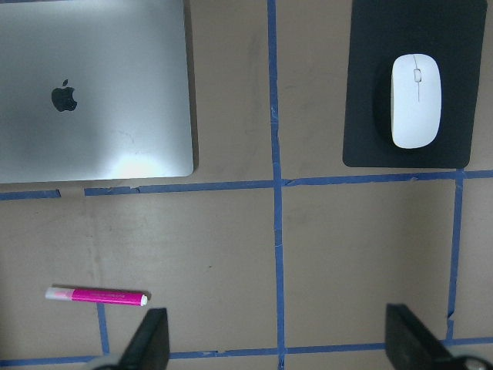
the mouse sideways correction = 18.6 centimetres right
axial distance tip to the mouse = 27.9 centimetres
